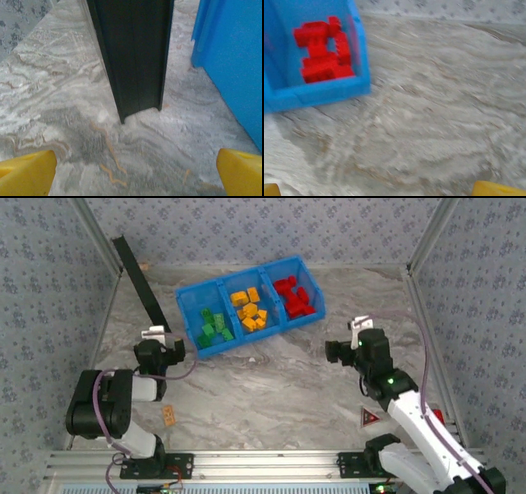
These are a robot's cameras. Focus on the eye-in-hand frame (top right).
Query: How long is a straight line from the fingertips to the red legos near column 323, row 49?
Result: 31.4 centimetres, roughly.
